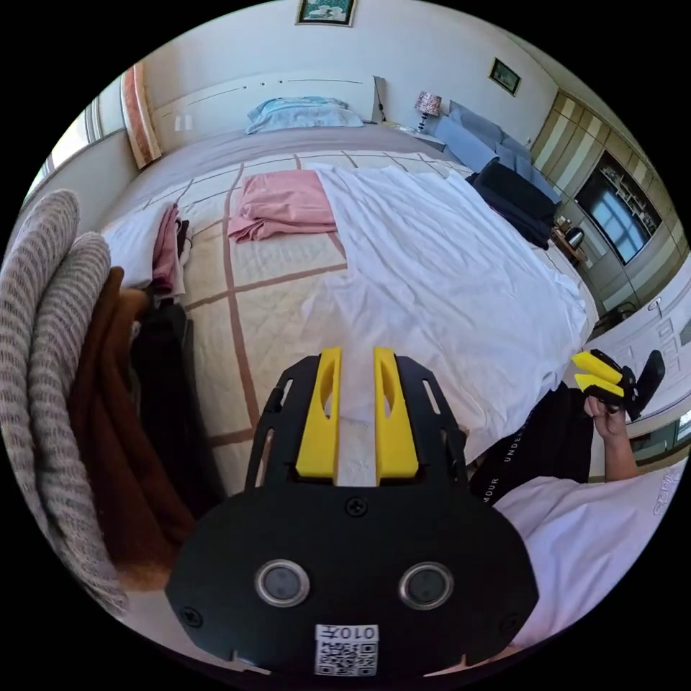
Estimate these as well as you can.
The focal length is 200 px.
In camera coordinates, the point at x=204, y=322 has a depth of 23.9 centimeters.
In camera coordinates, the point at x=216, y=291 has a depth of 26.0 centimeters.
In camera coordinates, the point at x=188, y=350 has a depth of 22.0 centimeters.
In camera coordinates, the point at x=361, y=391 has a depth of 22.7 centimeters.
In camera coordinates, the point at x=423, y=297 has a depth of 28.6 centimeters.
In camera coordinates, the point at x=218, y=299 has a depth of 25.5 centimeters.
